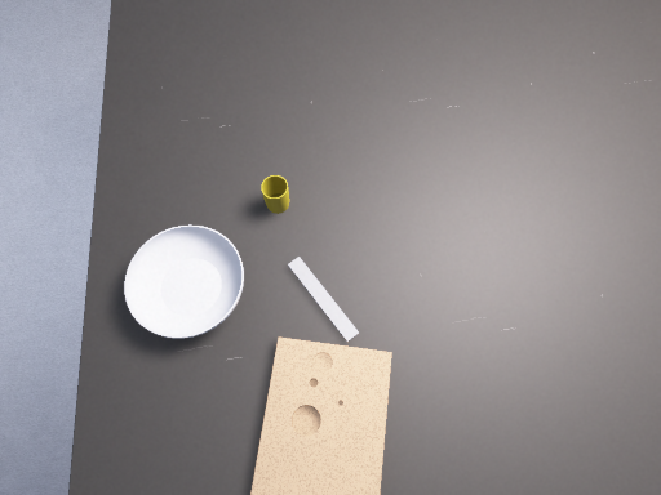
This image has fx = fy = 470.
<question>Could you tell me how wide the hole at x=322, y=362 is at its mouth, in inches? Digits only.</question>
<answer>1</answer>
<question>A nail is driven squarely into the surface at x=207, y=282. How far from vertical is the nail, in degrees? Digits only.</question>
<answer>0</answer>
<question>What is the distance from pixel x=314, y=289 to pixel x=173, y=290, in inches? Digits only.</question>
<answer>8</answer>
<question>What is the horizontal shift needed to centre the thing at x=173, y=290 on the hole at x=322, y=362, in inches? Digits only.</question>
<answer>8</answer>
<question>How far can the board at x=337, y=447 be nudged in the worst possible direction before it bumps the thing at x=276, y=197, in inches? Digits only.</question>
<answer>7</answer>
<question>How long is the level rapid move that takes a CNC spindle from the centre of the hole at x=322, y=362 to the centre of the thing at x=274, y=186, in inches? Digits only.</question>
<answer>10</answer>
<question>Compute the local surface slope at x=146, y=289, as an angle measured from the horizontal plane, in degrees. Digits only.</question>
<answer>30</answer>
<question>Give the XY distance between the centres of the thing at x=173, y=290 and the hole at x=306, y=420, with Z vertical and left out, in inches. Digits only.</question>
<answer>9</answer>
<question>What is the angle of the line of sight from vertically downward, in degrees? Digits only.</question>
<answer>22</answer>
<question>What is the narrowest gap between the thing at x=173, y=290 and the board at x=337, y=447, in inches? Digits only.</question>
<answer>3</answer>
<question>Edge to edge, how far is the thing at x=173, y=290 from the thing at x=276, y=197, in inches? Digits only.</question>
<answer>3</answer>
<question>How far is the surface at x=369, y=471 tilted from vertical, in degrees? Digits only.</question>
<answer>90</answer>
